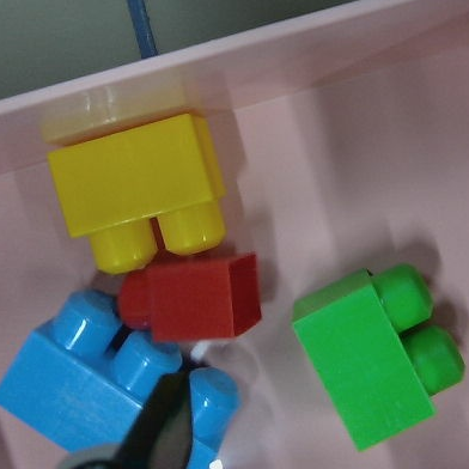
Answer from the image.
Input: Say whether the arm needs to shift left or right to align with the red block at column 182, row 298.
Output: Left.
Input: Forward gap along the tool axis between gripper tips and the red block at column 182, row 298? No need to be exact.
Output: Approx. 0.08 m.
